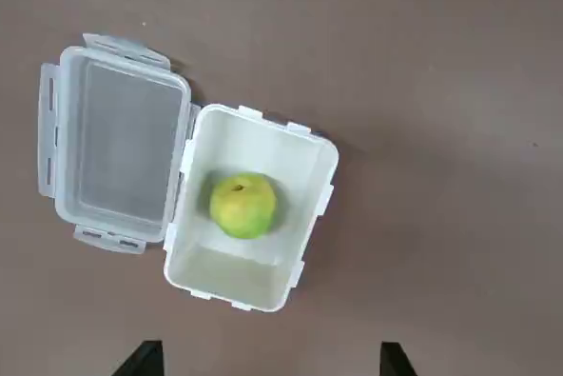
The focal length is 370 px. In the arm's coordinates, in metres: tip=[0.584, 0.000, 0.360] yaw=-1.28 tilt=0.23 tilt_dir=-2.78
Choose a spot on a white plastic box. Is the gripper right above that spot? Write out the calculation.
White plastic box: at (301, 176)
Where the gripper would land: (287, 173)
Gap right in the picture ≈ 0.019 m
Gap up in the picture ≈ -0.005 m
Picture right, in the arm's axes = (cos(yaw), sin(yaw)) = (cos(-1.28), sin(-1.28)) = (0.287, -0.958)
Picture up, in the arm's axes = (-sin(yaw), cos(yaw)) = (0.958, 0.287)
Move = gap right · picture right + gap up · picture up = 0.019 · (0.287, -0.958) + (-0.005) · (0.958, 0.287) = (0.001, -0.020) m
Goal = tip + move = (0.584, 0.000) + (0.001, -0.020) = (0.585, -0.020) m
Distance to move = √(0.001² + (-0.020)²) = 0.02002 m
Lined up (within 0.02 m)? 0.02002 ≥ 0.02, so no
